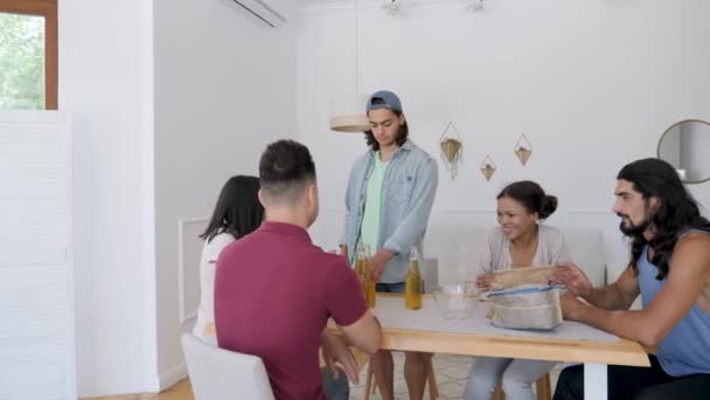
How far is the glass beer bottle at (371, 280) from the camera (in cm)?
169.5
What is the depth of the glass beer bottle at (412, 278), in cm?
167.0
